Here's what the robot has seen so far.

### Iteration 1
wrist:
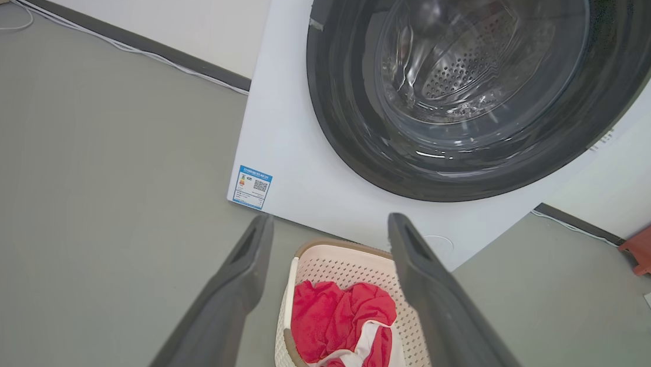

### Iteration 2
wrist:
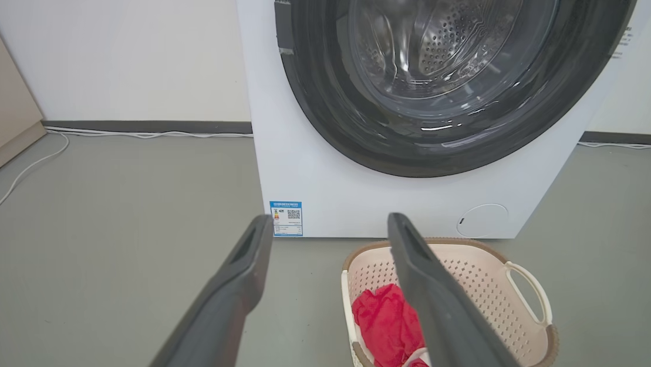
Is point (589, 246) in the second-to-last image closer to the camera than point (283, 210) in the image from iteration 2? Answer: no
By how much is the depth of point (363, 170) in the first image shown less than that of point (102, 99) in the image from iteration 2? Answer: 21.4 in
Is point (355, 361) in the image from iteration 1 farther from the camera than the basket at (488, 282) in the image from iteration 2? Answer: no
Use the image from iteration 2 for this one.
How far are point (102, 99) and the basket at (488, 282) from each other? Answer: approx. 53.8 in
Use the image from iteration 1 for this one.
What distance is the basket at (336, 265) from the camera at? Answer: approx. 22.0 in
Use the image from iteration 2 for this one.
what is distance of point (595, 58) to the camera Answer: approx. 15.5 in
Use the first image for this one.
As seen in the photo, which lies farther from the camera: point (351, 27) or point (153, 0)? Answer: point (153, 0)
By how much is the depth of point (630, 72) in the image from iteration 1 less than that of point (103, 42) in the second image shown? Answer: 22.4 in
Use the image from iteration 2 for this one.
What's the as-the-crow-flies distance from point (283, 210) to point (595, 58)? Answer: approx. 23.4 in
